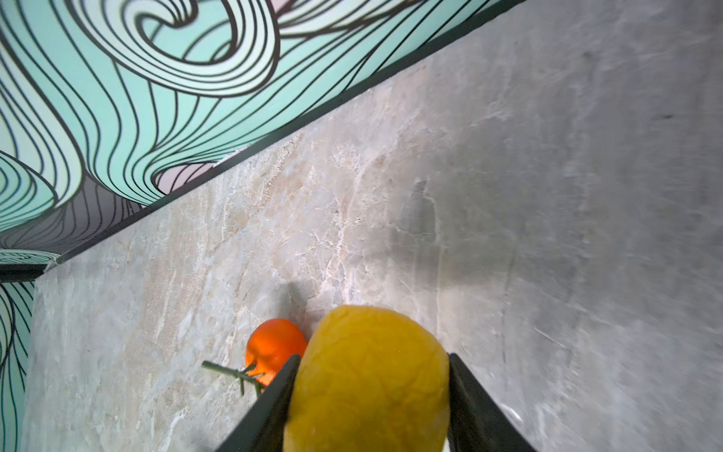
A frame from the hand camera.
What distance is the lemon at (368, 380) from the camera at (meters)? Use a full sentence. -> Measured from the camera, the lemon at (368, 380) is 0.065 meters away.
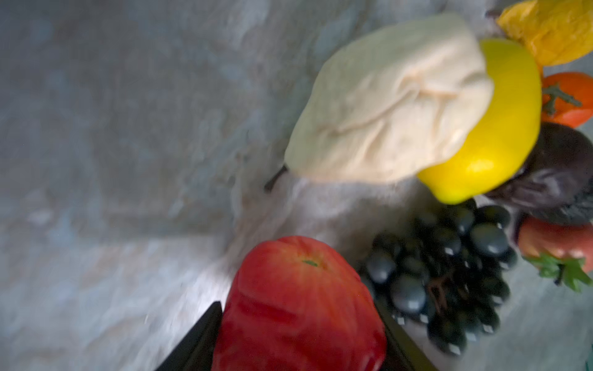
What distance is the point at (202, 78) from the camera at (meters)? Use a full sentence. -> Measured from the camera, the point at (202, 78) is 0.107 meters away.
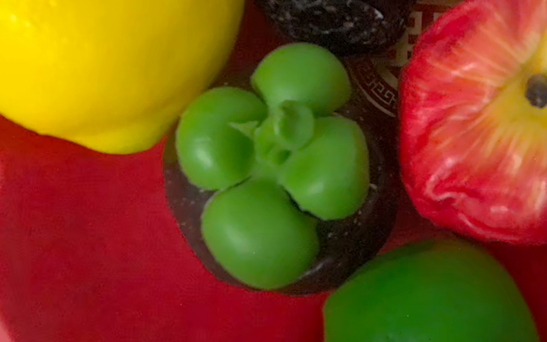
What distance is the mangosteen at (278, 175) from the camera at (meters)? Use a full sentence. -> Measured from the camera, the mangosteen at (278, 175) is 0.104 meters away.
